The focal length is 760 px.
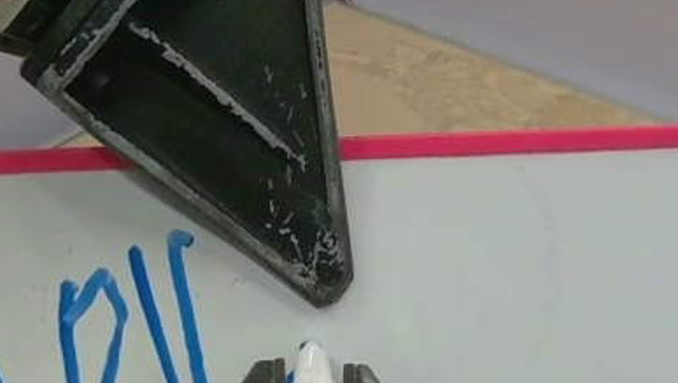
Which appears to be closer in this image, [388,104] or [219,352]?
[219,352]

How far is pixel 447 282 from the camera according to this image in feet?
0.606

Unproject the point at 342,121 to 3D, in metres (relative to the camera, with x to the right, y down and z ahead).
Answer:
(0.002, -0.055, 0.623)

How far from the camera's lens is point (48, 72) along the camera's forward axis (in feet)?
0.512

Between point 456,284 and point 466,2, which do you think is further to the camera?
point 466,2

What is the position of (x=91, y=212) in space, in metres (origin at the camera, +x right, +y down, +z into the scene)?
(-0.060, 0.005, 0.183)

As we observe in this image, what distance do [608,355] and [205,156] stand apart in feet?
0.355

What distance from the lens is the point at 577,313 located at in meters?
0.185

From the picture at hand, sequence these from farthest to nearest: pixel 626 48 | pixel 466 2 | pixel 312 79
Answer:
pixel 466 2 > pixel 626 48 > pixel 312 79

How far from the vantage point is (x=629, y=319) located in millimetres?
185

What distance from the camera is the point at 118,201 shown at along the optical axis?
18.4 centimetres

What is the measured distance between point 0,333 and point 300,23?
0.102 meters

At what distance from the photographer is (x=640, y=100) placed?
0.643 meters

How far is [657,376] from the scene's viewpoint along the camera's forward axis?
18.4 cm

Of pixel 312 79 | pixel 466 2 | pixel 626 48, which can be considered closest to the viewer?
pixel 312 79

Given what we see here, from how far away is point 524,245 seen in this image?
185 millimetres

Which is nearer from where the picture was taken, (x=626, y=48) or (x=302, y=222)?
(x=302, y=222)

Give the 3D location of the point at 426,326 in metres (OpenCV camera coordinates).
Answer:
(0.021, 0.033, 0.184)

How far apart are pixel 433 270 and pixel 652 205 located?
0.055m

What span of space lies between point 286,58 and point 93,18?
41 millimetres

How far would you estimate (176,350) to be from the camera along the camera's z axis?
18.2 centimetres

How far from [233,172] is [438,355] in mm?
67
